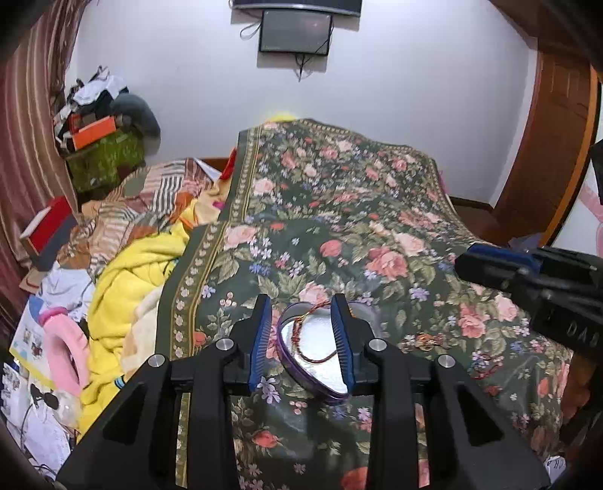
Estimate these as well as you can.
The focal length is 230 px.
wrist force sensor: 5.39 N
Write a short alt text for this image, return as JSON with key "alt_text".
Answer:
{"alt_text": "Black gripper fingers over a purple-rimmed container on a dark floral cloth, with piled clothes and blankets to the left"}
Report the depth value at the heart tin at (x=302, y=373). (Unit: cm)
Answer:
17.2 centimeters from the camera.
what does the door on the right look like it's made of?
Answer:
brown wood
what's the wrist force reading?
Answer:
5.39 N
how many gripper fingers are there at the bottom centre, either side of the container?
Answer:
There are two gripper fingers there.
